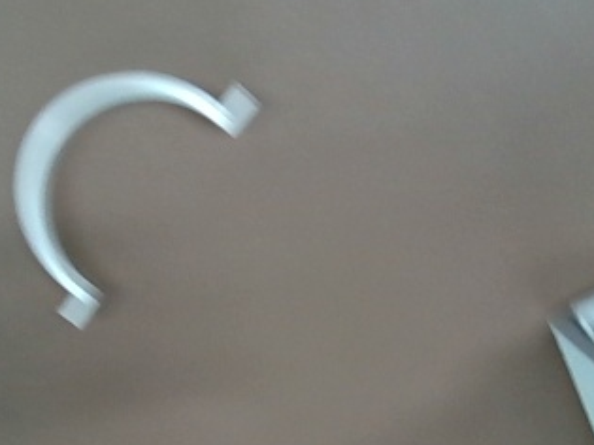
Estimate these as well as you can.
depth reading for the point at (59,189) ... 0.501 metres.
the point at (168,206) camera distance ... 0.510 metres.
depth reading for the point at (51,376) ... 0.527 metres.
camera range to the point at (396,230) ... 0.527 metres.
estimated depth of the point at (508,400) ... 0.563 metres.
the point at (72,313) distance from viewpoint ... 0.502 metres.
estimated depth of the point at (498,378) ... 0.558 metres.
